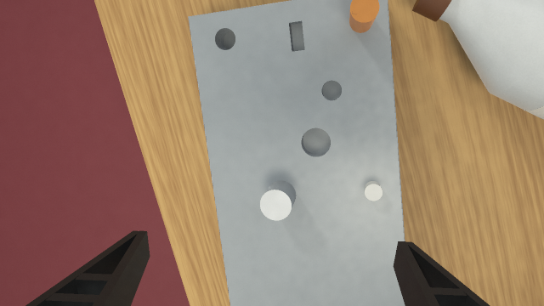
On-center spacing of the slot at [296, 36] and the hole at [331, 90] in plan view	3.4 cm
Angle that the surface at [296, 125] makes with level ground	0 degrees
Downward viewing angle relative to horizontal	75 degrees
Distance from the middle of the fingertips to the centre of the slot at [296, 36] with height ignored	6.7 cm
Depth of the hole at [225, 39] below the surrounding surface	1.6 cm
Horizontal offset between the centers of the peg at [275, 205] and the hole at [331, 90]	6.5 cm
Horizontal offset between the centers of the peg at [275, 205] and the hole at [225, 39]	9.3 cm
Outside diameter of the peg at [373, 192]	0.9 cm
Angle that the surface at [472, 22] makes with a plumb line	41 degrees
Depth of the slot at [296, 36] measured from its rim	0.9 cm
